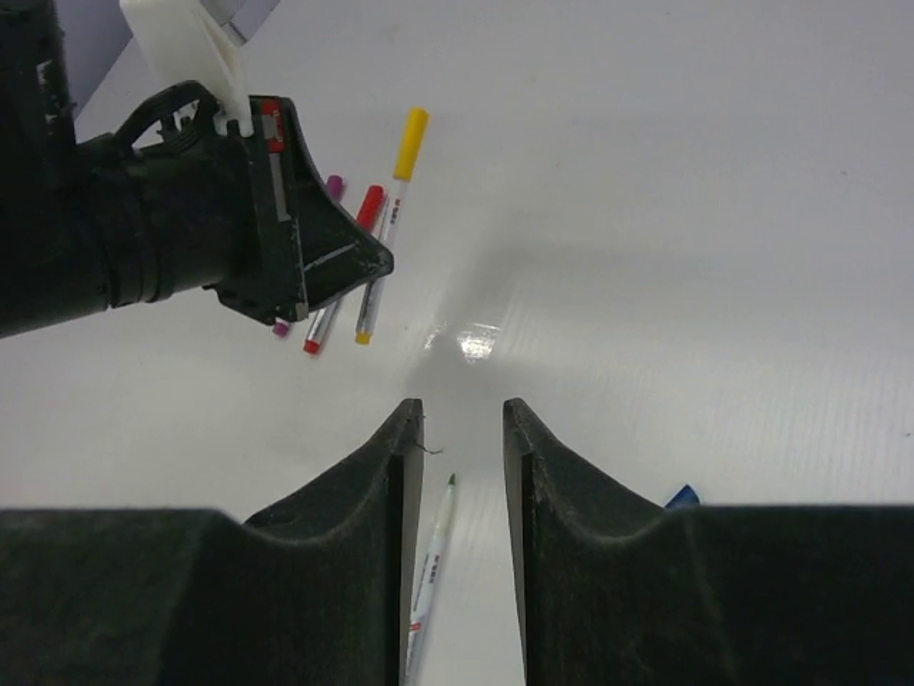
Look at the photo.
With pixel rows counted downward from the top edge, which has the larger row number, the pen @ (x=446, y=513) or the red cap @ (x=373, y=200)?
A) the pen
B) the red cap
A
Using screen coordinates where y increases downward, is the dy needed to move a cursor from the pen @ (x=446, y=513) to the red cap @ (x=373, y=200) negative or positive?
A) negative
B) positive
A
